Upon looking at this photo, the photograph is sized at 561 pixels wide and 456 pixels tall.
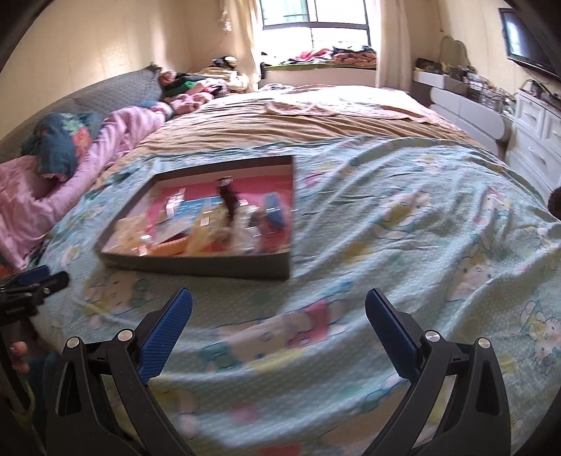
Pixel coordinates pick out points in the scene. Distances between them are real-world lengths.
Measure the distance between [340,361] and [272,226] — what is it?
0.170 metres

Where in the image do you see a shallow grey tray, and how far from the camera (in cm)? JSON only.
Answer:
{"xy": [196, 265], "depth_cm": 21.3}

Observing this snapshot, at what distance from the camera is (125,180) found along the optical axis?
523 mm

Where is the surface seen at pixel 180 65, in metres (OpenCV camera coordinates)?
(-1.256, -2.124, 1.924)

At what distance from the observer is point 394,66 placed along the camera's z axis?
170.2 cm

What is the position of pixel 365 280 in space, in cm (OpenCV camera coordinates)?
(8.4, 4.7, 19.0)

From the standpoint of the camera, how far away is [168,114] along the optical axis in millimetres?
1232

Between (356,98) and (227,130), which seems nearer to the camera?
(227,130)

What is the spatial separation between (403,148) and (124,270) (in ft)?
1.905

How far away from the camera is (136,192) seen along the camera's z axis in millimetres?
346

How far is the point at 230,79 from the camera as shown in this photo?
187.0 cm

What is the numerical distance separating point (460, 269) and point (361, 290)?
122 millimetres

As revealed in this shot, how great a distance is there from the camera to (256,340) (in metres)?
0.160

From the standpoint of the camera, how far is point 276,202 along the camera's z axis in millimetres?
258

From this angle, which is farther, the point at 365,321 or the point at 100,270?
the point at 100,270

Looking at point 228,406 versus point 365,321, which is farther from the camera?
point 365,321

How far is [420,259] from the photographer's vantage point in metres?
0.202

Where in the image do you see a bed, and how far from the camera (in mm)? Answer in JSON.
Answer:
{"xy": [403, 217], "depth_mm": 248}

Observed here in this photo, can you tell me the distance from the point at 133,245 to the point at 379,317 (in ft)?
0.978
